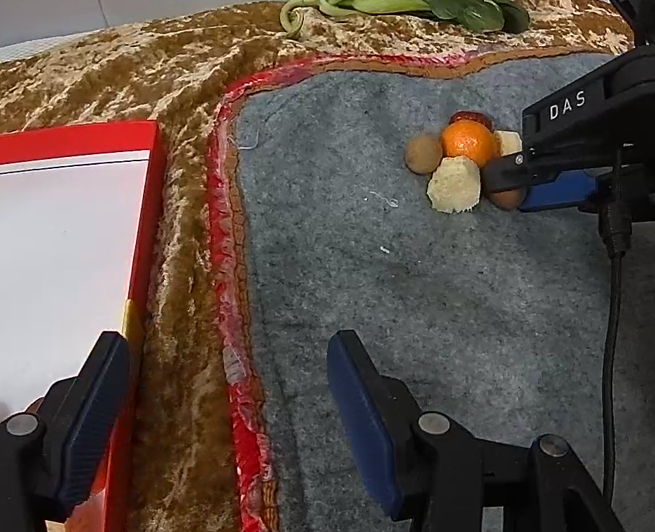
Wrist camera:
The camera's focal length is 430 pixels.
Depth comparison between the spot at pixel [73, 279] and the spot at pixel [361, 101]: which is farther? Reply in plain English. -> Probably the spot at pixel [361, 101].
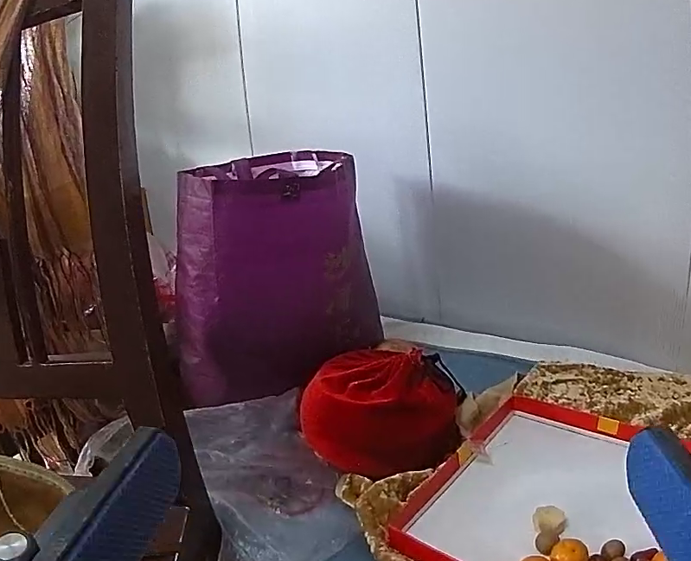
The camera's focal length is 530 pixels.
Depth comparison between the spot at pixel [49, 54] and the spot at pixel [617, 371]: which is farther? Reply in plain English. -> Probably the spot at pixel [617, 371].
